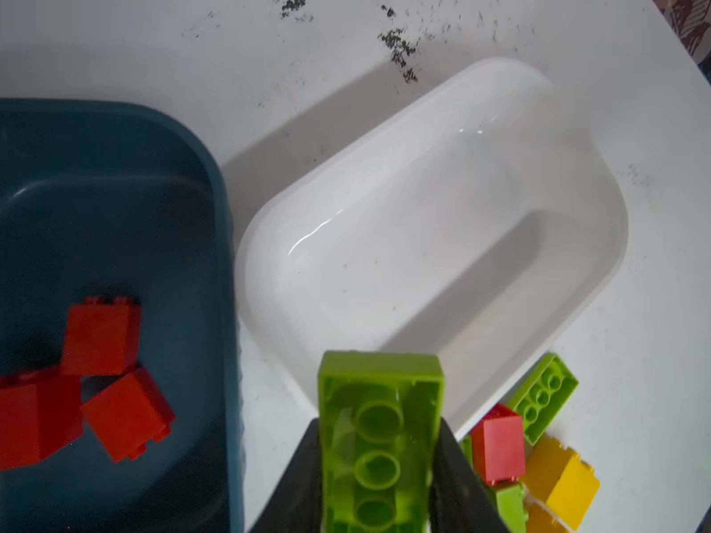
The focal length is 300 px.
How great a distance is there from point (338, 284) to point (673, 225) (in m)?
0.341

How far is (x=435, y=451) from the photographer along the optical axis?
0.080 meters

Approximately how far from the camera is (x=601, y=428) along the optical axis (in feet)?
0.830

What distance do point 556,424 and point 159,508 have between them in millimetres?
300

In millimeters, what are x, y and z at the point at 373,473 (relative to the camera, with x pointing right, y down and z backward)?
(5, 53, -83)

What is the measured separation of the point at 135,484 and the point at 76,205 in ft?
0.559

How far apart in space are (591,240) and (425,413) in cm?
21.9

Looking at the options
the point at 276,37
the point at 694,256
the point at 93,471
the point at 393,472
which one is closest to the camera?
the point at 393,472

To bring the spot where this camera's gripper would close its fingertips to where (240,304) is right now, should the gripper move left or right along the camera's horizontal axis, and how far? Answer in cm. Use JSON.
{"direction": "left", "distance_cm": 6.4}

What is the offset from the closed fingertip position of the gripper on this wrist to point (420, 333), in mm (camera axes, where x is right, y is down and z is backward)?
(46, 0, -138)

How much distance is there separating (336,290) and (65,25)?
0.254m

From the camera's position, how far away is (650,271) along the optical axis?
272 millimetres

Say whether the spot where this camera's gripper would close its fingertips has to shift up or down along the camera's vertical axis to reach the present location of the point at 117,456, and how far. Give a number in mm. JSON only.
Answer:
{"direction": "down", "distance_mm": 56}

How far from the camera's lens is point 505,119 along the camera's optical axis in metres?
0.232

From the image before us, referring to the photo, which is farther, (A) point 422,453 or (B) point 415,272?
(B) point 415,272

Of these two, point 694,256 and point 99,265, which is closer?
point 99,265

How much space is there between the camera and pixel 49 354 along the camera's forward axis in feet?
0.654

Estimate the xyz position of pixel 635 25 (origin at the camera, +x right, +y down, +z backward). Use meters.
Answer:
(0.295, -0.238, -0.290)

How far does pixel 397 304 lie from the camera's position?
0.232 m

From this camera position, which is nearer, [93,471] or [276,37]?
[93,471]

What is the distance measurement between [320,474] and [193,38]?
28.0 centimetres

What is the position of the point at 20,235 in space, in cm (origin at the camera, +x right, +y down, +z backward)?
(-20.7, -1.8, -20.1)

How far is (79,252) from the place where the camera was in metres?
0.205

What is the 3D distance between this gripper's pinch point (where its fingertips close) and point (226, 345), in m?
0.092

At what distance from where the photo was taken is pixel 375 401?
0.076 metres

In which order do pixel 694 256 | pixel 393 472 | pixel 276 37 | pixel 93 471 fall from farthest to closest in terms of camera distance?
pixel 694 256
pixel 276 37
pixel 93 471
pixel 393 472

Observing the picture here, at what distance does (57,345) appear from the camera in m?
0.201
